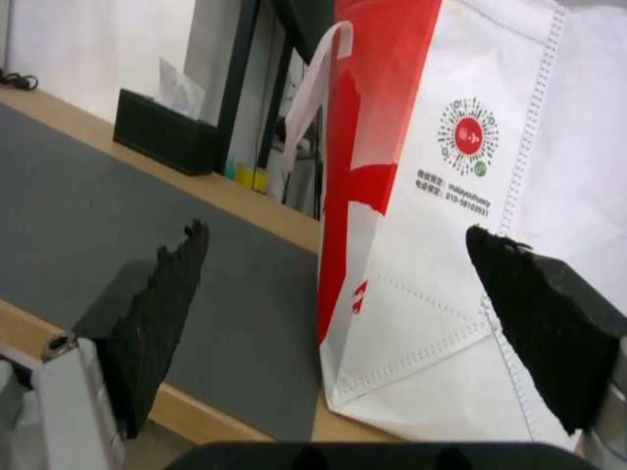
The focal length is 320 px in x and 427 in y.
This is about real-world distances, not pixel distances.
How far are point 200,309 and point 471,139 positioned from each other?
27.0 cm

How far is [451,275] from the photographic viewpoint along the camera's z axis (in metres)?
0.249

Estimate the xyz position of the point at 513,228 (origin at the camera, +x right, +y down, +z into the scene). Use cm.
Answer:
(15.3, -0.3, 24.1)

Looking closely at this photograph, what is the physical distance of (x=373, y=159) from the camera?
0.813ft

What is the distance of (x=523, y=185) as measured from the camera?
23.7 centimetres

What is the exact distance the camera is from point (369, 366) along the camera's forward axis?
260 mm

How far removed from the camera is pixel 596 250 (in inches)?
9.43

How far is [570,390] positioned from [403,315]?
0.177 meters

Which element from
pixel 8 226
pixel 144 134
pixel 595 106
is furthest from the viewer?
pixel 144 134

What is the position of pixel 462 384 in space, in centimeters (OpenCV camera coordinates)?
(12.3, 9.4, 25.9)

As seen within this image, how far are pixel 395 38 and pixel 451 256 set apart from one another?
13.4 cm

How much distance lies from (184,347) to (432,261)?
208 millimetres

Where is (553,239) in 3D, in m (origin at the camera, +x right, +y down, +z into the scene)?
(0.184, 0.004, 0.240)

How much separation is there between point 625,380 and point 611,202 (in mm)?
227

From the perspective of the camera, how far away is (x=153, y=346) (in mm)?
87

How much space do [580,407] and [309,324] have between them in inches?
12.23

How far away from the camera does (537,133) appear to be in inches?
9.15

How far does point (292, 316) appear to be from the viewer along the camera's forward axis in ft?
1.234

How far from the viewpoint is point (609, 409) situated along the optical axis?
0.240 ft

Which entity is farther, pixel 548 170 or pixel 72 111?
pixel 72 111

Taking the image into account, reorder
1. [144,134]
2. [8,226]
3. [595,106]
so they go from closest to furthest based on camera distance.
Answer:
[595,106] → [8,226] → [144,134]

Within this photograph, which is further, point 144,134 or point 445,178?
point 144,134

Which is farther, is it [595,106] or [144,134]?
[144,134]
